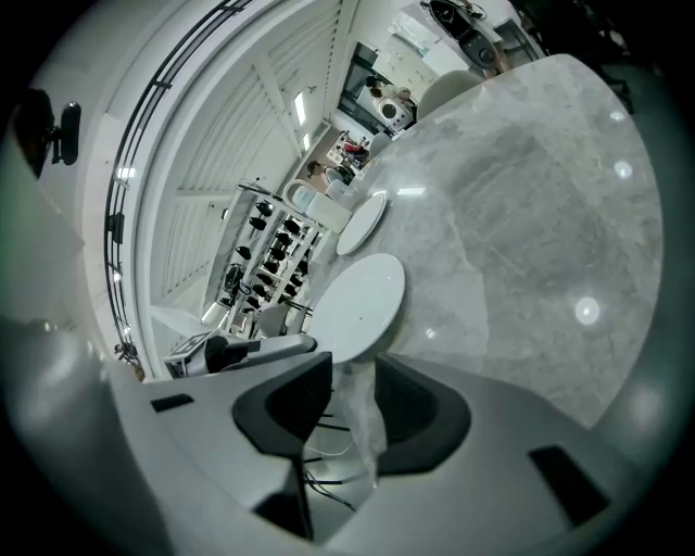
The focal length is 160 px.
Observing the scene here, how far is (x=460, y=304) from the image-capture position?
10.0cm

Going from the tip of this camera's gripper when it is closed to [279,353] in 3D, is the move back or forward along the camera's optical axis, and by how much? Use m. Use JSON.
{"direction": "forward", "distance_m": 0.048}

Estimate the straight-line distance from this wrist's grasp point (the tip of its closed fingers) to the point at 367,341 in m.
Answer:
0.049

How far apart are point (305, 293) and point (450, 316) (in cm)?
228.3

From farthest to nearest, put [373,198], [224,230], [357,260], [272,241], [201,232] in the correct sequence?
1. [201,232]
2. [272,241]
3. [224,230]
4. [373,198]
5. [357,260]

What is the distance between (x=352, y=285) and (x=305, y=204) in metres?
0.351

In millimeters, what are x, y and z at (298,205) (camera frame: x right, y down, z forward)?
(-166, -208, 461)

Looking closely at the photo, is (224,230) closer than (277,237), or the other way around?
(224,230)

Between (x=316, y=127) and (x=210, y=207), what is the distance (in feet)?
12.142

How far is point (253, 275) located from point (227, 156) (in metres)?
2.036

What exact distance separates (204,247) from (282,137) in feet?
10.081

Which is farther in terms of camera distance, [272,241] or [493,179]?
[272,241]

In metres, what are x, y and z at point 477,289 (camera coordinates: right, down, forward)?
(0.082, 0.010, 0.094)

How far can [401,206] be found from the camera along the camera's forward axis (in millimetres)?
244

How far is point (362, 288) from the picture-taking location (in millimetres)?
203

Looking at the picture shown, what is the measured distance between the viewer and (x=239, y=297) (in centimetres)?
165.6

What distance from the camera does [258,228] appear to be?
75.59 inches

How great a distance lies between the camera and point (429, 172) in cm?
21.5

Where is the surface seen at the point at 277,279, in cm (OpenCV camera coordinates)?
(-111.4, 7.5, 229.4)

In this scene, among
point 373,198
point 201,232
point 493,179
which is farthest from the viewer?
point 201,232

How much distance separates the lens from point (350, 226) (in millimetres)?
396

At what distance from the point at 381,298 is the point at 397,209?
0.530ft

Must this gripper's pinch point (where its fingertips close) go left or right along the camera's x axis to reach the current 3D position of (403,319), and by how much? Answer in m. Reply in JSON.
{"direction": "right", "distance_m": 0.051}

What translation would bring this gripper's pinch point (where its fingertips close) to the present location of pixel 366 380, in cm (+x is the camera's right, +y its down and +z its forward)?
(1.9, 4.4, 2.8)

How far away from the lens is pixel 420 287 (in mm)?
139

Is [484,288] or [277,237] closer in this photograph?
[484,288]

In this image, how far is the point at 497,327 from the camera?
7.1 centimetres
